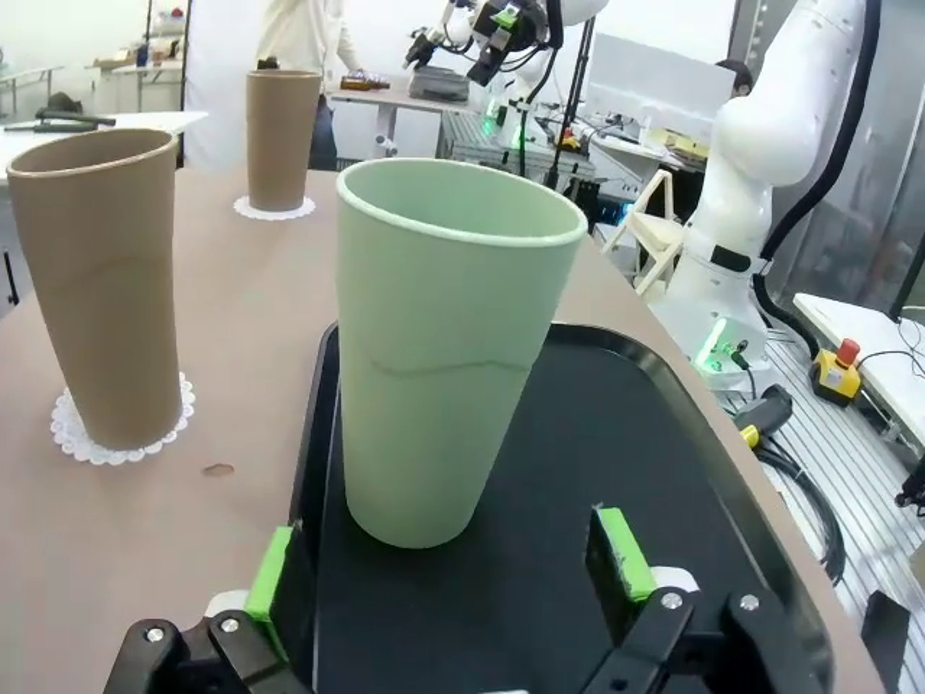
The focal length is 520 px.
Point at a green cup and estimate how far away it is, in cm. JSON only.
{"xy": [450, 347], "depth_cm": 15.5}
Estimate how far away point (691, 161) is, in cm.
189.5
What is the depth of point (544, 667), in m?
0.18
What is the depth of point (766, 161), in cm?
51.7
